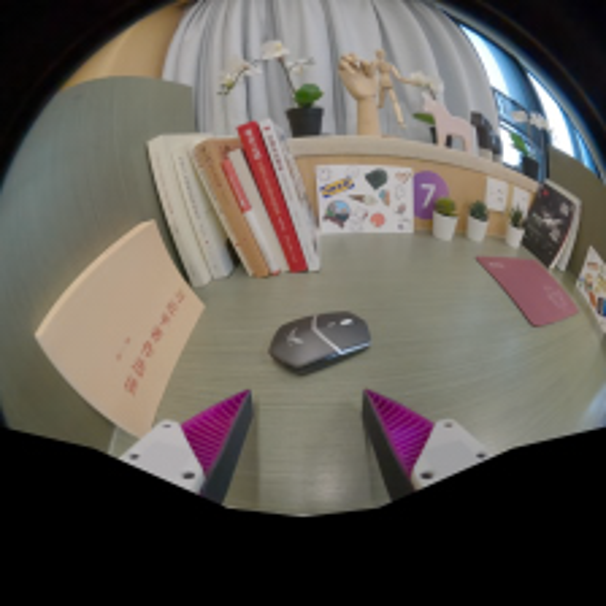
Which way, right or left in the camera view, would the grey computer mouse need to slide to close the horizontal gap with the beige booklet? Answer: Left
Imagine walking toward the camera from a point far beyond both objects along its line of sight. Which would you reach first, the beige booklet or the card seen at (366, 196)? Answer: The card
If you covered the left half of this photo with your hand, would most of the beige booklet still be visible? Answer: No
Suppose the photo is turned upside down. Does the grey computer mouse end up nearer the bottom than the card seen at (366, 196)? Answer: No
